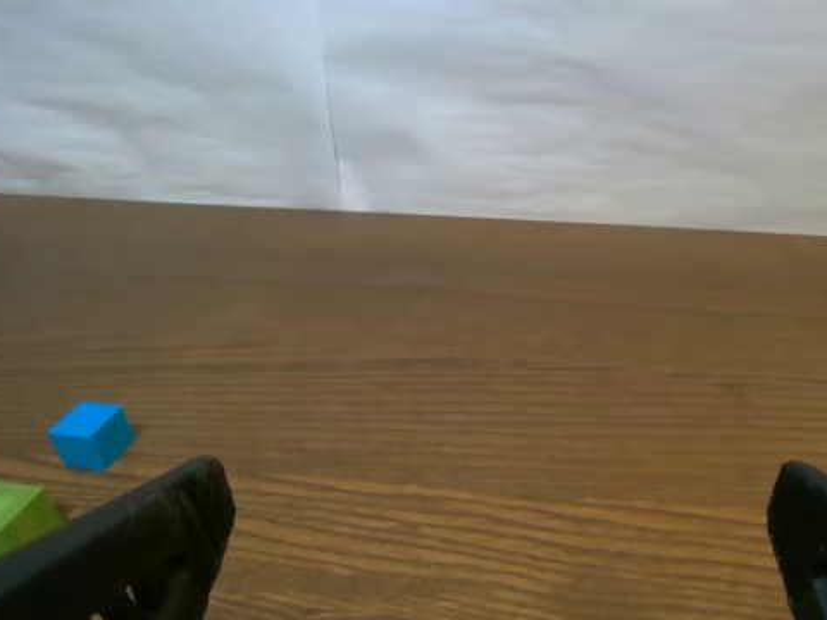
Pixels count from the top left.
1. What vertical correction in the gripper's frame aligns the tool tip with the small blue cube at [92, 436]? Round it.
down 13 cm
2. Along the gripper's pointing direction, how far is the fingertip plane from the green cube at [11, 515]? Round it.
11 cm
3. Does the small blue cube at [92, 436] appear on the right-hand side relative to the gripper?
no
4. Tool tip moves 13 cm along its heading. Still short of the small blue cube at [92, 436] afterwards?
yes
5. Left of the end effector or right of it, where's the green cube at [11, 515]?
left
